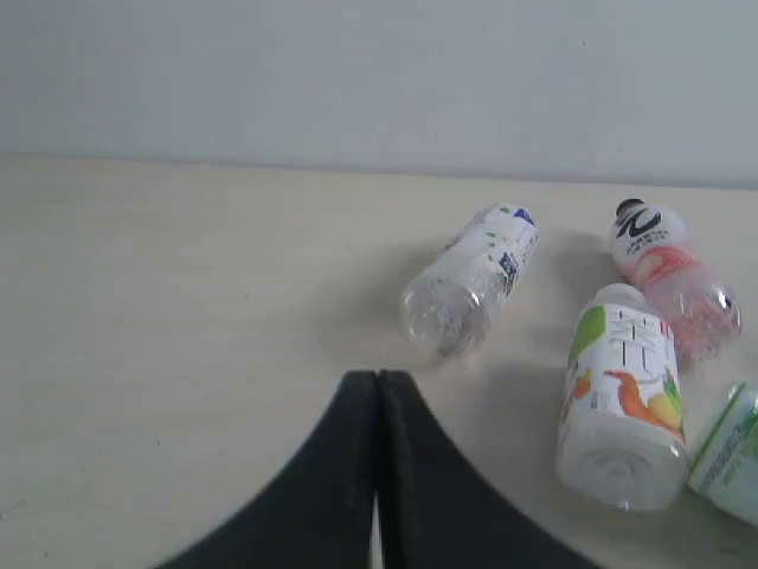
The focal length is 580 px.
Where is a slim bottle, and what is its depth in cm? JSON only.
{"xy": [473, 279], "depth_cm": 40.6}
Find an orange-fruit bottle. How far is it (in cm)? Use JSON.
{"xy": [622, 392], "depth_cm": 32.2}
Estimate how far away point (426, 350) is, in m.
0.43
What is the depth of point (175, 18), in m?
0.59
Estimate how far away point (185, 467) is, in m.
0.33
